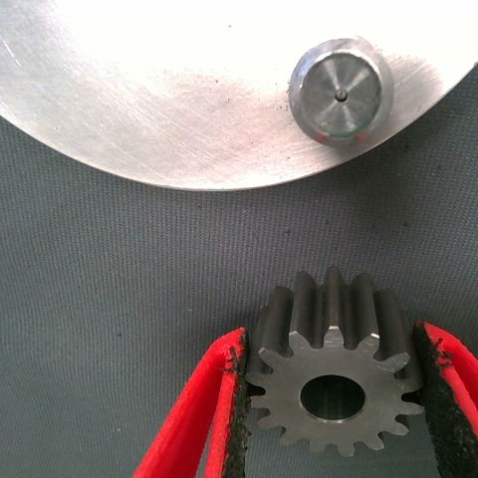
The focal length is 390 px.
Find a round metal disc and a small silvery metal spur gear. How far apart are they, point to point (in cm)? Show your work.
Round metal disc: at (161, 94), depth ≈ 7.6 cm
Small silvery metal spur gear: at (335, 365), depth ≈ 8.2 cm
Gap across the image ≈ 6.6 cm
Depth gap = 8.2 - 7.6 = 0.6 cm
Straight-line distance = √(gap across the image² + depth gap²) = √(6.6² + 0.6²) = 6.6 cm
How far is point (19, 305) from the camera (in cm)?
11.3
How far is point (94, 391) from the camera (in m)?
0.127
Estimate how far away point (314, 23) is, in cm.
6.8
